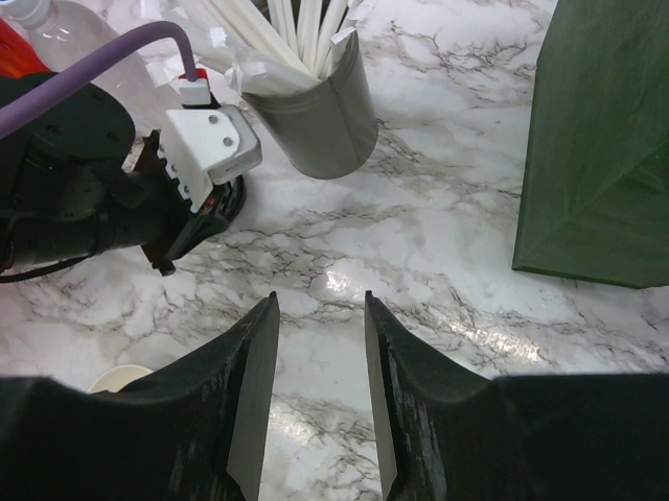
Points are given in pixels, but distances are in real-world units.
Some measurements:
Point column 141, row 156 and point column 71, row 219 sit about 4 inches from each other.
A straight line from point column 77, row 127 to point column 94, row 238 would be 4 inches long.
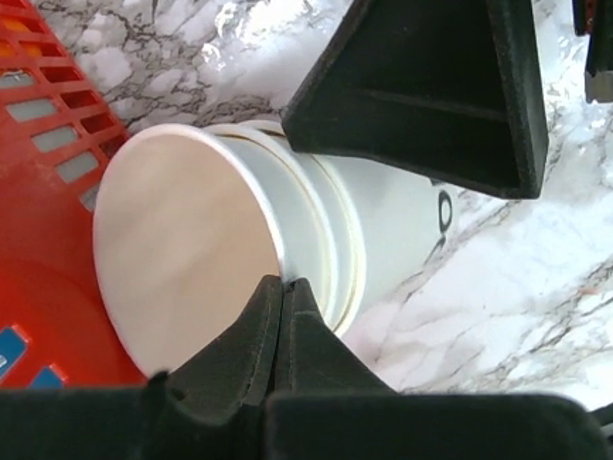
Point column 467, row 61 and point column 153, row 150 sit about 4 inches from each other.
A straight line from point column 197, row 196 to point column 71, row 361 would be 3 inches long.
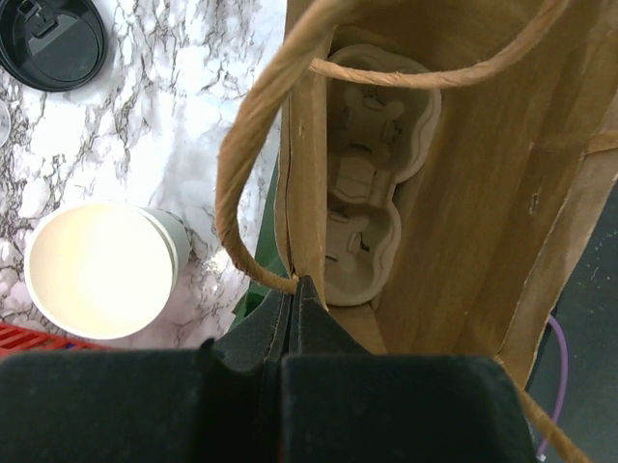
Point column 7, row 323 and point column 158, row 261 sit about 9 inches from each other.
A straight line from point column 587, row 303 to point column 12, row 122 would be 23 inches long.
